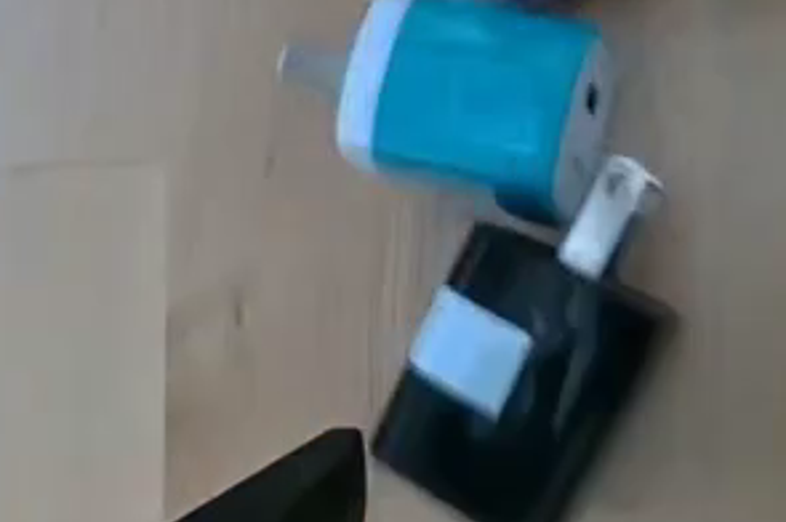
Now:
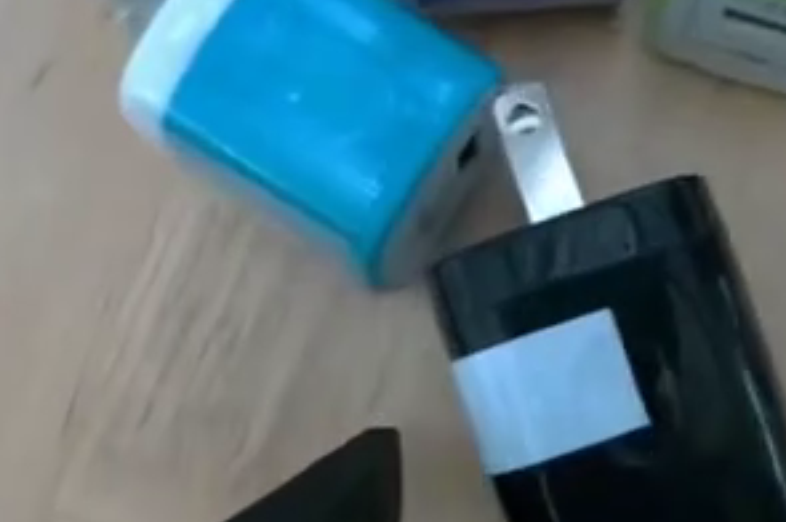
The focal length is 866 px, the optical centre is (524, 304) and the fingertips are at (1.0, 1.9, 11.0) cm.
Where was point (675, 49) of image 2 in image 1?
out of view
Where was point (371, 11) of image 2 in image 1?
[487, 22]
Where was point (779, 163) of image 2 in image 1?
out of view
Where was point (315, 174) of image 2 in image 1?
[486, 152]
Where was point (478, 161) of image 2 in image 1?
[602, 104]
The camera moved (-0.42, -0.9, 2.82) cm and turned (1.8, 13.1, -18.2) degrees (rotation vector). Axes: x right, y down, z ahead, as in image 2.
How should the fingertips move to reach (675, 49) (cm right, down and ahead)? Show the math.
Match in image 1: out of view, so can't triangulate
Depth ≈ 11.2 cm
Right of the camera = (x - centre x) · depth / focal length = (675 - 524) · 11.2 / 866 = 2.0 cm
Down from the camera = (y - centre y) · depth / focal length = (49 - 304) · 11.2 / 866 = -3.3 cm
From the fingertips = (right, down, depth) - fingertips = (2.0, -3.3, 11.2) - (1.0, 1.9, 11.0) = (1.0, -5.2, 0.2) cm
Between the fingers? no
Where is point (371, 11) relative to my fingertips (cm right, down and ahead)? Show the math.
Match in image 1: (487, 22)
Lens distortion: small
With the camera's turn undone = (487, 22) rotated by (-1.8, -13.1, 18.2) degrees = (377, 16)
Disparity in x = 377 - 371 = 6 px, too small to triangulate
Depth ≈ 9.3 cm
Right of the camera = (x - centre x) · depth / focal length = (371 - 524) · 9.3 / 866 = -1.6 cm
Down from the camera = (y - centre y) · depth / focal length = (11 - 304) · 9.3 / 866 = -3.1 cm
From the fingertips = (right, down, depth) - fingertips = (-1.6, -3.1, 9.3) - (1.0, 1.9, 11.0) = (-2.6, -5.0, -1.7) cm
Between the fingers? no
